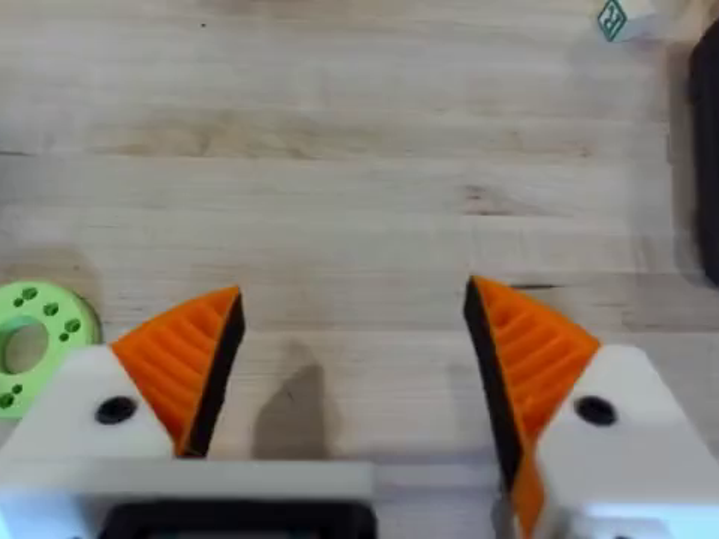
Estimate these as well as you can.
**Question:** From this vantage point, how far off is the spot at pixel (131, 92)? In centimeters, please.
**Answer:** 44.0

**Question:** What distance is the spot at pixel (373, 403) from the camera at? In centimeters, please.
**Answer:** 37.4

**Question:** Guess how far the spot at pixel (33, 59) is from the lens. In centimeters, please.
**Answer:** 44.3

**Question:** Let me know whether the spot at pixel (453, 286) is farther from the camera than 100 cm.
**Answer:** No

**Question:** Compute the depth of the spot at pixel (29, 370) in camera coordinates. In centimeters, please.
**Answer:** 35.4

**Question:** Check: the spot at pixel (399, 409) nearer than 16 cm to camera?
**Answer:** No

